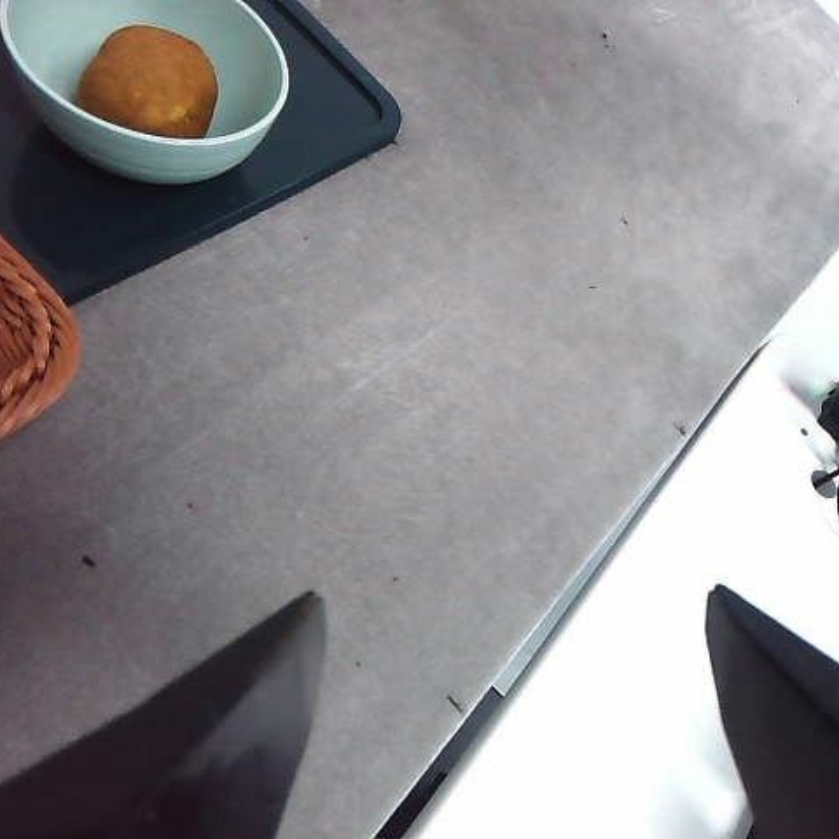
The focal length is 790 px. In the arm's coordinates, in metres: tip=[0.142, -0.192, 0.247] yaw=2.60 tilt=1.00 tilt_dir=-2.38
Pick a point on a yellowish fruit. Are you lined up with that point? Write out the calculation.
Yellowish fruit: at (149, 83)
Going straight down, the gripper lands at: (290, 816)
Offset right in the image ≈ -0.117 m
Offset up in the image ≈ 0.288 m
Image right, in the arm's axes = (cos(yaw), sin(yaw)) = (cos(2.60), sin(2.60)) = (-0.857, 0.516)
Image up, in the arm's axes = (-sin(yaw), cos(yaw)) = (-0.516, -0.857)
Move = offset right * image right + offset up * image up = -0.117 * (-0.857, 0.516) + 0.288 * (-0.516, -0.857) = (-0.048, -0.307) m
New position = tip + move = (0.142, -0.192) + (-0.048, -0.307) = (0.094, -0.499) m
Length of the move = sqrt((-0.048)^2 + (-0.307)^2) = 0.311 m
Lined up (within 0.02 m)? 0.311 >= 0.02, so no
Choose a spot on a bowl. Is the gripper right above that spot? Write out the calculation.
Bowl: at (256, 119)
Going straight down, the gripper lands at: (290, 816)
Offset right in the image ≈ -0.071 m
Offset up in the image ≈ 0.300 m
Image right, in the arm's axes = (cos(yaw), sin(yaw)) = (cos(2.60), sin(2.60)) = (-0.857, 0.516)
Image up, in the arm's axes = (-sin(yaw), cos(yaw)) = (-0.516, -0.857)
Move = offset right * image right + offset up * image up = -0.071 * (-0.857, 0.516) + 0.300 * (-0.516, -0.857) = (-0.094, -0.294) m
New position = tip + move = (0.142, -0.192) + (-0.094, -0.294) = (0.048, -0.486) m
Length of the move = sqrt((-0.094)^2 + (-0.294)^2) = 0.309 m
Lined up (within 0.02 m)? 0.309 >= 0.02, so no
